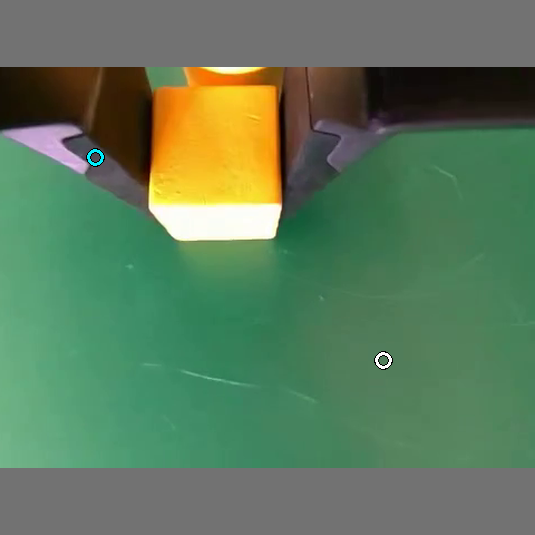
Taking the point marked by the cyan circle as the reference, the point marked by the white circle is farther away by 3.1 cm.
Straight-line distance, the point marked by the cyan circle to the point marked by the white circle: 8.3 cm.
